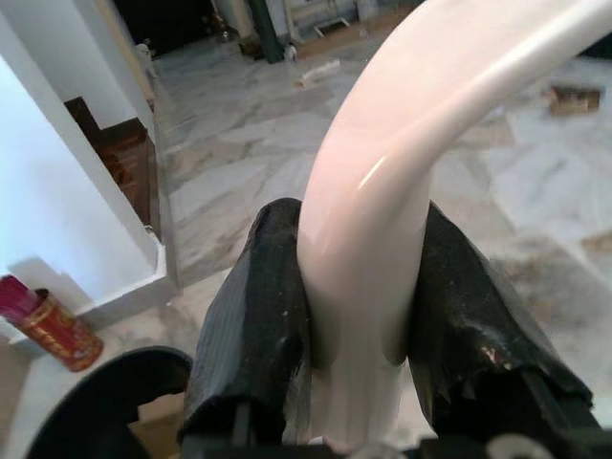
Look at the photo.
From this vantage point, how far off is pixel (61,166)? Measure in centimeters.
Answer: 84.4
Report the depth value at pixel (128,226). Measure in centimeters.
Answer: 97.3
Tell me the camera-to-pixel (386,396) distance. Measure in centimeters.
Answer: 8.1
